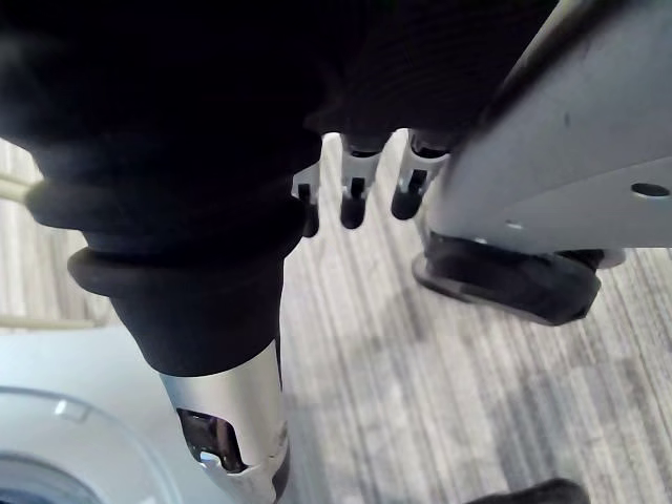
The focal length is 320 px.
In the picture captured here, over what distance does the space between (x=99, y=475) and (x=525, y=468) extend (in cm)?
54.7

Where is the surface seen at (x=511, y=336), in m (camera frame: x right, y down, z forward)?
(0.260, 0.104, 0.453)

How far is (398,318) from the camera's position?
0.516m

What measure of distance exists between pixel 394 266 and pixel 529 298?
0.341 m

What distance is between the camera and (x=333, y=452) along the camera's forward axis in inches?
21.36

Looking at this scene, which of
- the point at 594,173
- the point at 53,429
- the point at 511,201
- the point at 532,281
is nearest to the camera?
the point at 594,173

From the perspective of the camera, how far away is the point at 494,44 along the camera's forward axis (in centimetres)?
5.0

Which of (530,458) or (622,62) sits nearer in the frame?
(622,62)

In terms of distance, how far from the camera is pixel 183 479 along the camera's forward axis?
453 millimetres

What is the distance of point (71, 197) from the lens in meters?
0.049

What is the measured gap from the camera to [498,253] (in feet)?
0.606

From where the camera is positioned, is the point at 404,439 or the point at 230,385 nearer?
the point at 230,385

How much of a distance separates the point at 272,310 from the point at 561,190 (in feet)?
0.353

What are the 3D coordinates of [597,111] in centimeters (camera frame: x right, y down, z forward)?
(7.4, -4.2, 8.7)

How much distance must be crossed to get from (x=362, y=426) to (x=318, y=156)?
1.807 ft

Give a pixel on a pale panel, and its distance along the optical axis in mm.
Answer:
[64, 420], 358 mm

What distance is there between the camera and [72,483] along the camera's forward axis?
343mm

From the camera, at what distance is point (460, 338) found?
1.569 feet
